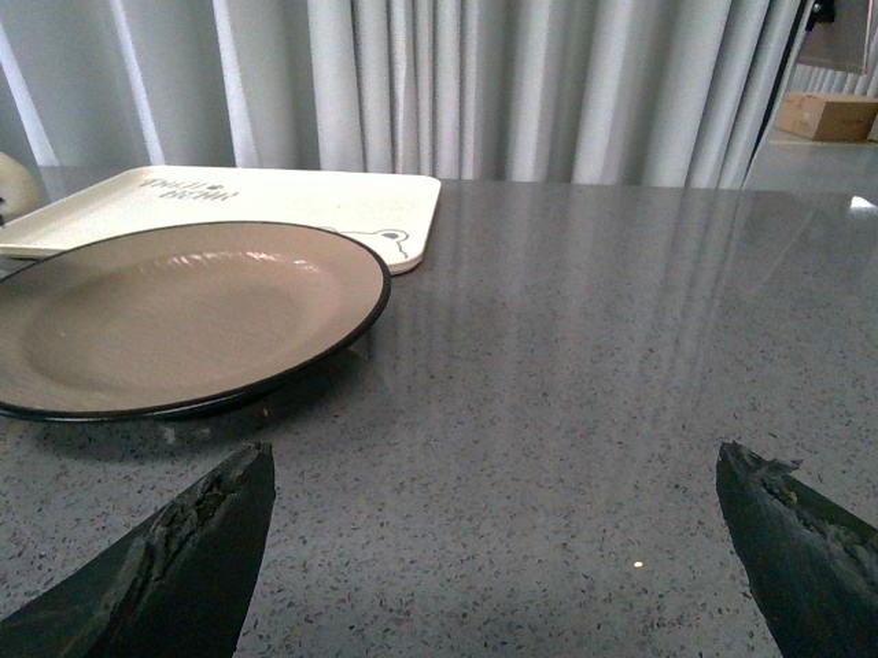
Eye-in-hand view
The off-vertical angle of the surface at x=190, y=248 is 51 deg.
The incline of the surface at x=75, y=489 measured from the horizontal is 0 deg.
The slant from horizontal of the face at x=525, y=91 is 85 deg.
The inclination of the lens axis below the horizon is 30 deg.
